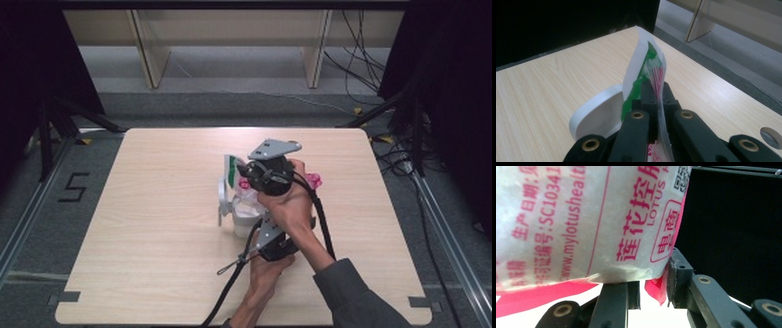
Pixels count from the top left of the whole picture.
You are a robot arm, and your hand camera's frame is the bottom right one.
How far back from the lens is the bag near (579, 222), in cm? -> It's roughly 5.1 centimetres from the lens.
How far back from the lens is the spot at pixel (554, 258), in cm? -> The depth is 5.4 centimetres.
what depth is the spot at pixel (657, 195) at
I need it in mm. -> Depth: 56 millimetres.
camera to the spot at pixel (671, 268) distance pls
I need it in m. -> Maybe 0.079 metres.
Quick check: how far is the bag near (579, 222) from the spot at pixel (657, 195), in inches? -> About 1.2 inches.
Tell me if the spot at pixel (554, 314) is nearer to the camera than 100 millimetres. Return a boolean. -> True
